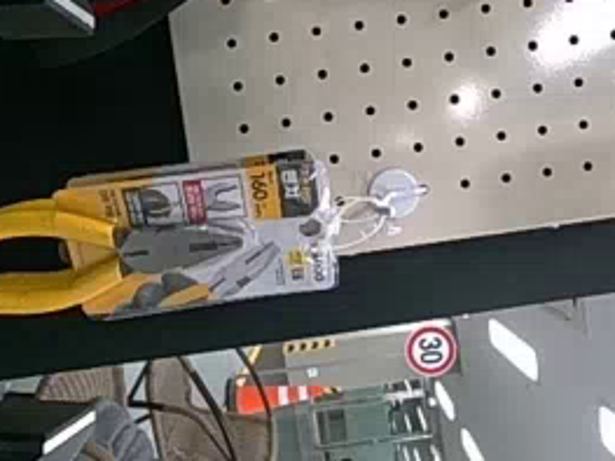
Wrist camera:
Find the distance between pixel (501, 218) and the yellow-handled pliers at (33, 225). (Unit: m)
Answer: 0.284 m
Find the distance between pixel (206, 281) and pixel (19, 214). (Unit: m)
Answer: 0.096 m
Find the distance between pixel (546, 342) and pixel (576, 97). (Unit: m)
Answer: 2.950 m
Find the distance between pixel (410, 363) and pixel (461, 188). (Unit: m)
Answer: 3.639 m
